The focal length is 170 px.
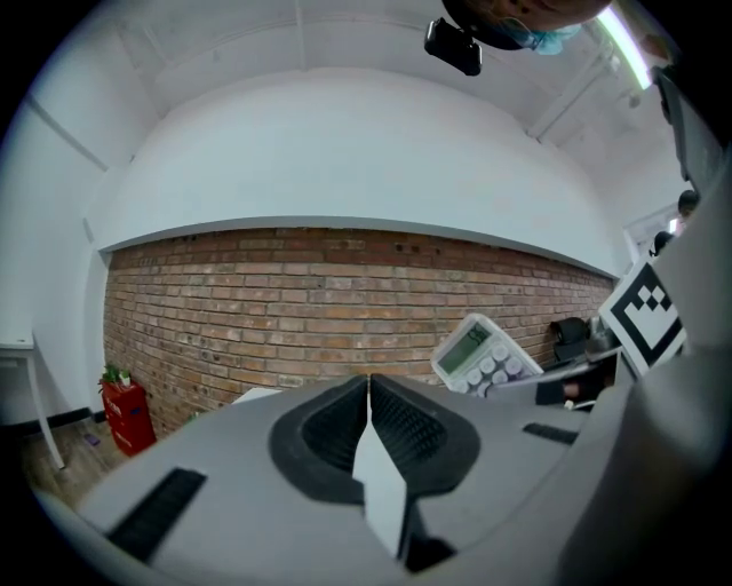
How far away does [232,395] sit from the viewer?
574 millimetres

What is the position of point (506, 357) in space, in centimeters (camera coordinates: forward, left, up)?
(14.3, -14.3, -6.8)

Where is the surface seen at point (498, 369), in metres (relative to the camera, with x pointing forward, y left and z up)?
(0.147, -0.138, -0.081)

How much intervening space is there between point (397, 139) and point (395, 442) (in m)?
1.024

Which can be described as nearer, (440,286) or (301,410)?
(301,410)

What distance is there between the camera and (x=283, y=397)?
2.87 inches

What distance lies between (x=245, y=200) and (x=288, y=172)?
21.2 centimetres

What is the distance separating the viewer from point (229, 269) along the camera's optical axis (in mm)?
658

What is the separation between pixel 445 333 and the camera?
2.299ft

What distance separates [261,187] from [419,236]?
71.4 cm

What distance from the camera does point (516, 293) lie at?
30.50 inches

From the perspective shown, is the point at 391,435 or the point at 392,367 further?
the point at 392,367

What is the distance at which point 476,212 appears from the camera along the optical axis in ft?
2.136

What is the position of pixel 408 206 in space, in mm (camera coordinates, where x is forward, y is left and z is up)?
(617, -163, 330)

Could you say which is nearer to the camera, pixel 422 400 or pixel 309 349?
pixel 422 400

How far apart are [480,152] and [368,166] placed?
2.340ft

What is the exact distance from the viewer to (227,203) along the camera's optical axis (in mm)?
553

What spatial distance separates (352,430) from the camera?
0.282 ft

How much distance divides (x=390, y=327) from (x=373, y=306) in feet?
0.368

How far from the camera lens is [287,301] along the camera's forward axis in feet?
2.174

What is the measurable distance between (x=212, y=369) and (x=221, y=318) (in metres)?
0.238
